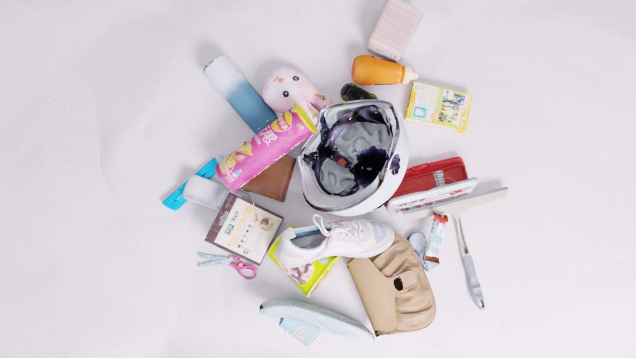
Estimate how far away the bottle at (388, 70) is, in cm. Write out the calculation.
Edge pixels: (351, 73), (417, 73)
True size parallel to the image plane ~ 14.8 cm
Size in the image = 417 - 351 = 66 px
Focal length ~ 520 px
Depth = focal length * true size / size in the image = 520 * 14.8 / 66 = 116.6 cm
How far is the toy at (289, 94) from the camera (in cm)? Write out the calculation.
Edge pixels: (265, 80), (318, 115)
True size parallel to the image plane ~ 13.9 cm
Size in the image = sqrt((318 - 265)**2 + (115 - 80)**2) = 64 px
Depth = focal length * true size / size in the image = 520 * 13.9 / 64 = 112.9 cm
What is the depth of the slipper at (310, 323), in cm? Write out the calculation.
Edge pixels: (259, 306), (368, 344)
True size parallel to the image plane ~ 23.5 cm
Size in the image = sqrt((368 - 259)**2 + (344 - 306)**2) = 115 px
Depth = focal length * true size / size in the image = 520 * 23.5 / 115 = 106.3 cm
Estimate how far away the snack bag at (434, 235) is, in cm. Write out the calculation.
Edge pixels: (440, 214), (430, 262)
True size parallel to the image plane ~ 10.3 cm
Size in the image = sqrt((440 - 430)**2 + (262 - 214)**2) = 49 px
Depth = focal length * true size / size in the image = 520 * 10.3 / 49 = 109.3 cm
